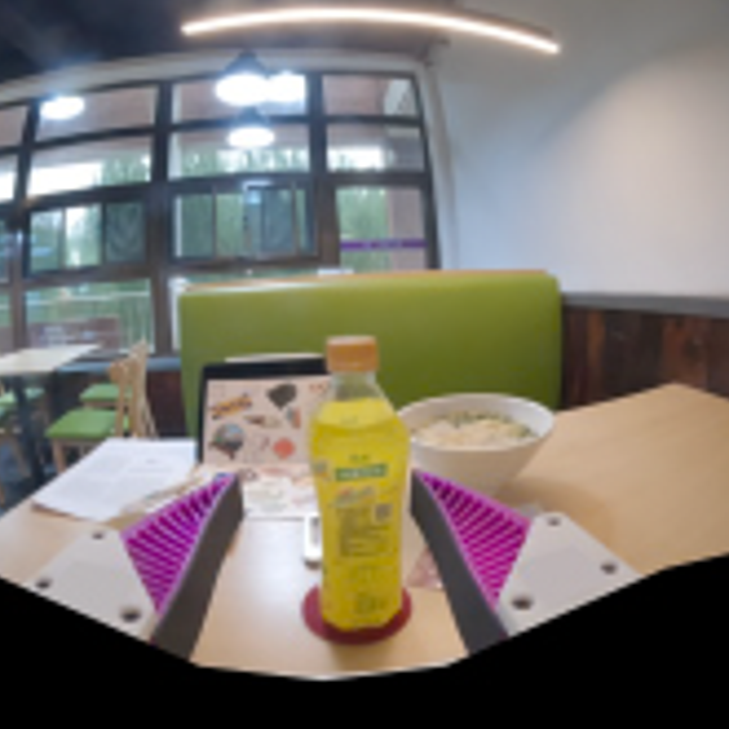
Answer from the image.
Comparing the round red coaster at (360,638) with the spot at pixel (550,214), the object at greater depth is the spot at pixel (550,214).
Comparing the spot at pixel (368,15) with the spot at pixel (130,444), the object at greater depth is the spot at pixel (368,15).
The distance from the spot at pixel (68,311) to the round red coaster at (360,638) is 3.35 m.
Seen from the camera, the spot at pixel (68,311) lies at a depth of 2.47 m.
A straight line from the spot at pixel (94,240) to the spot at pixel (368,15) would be 2.78 m long.
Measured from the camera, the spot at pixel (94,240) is 2.44 m away.
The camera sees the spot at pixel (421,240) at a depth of 3.11 m.
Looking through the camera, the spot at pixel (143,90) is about 2.26 m away.
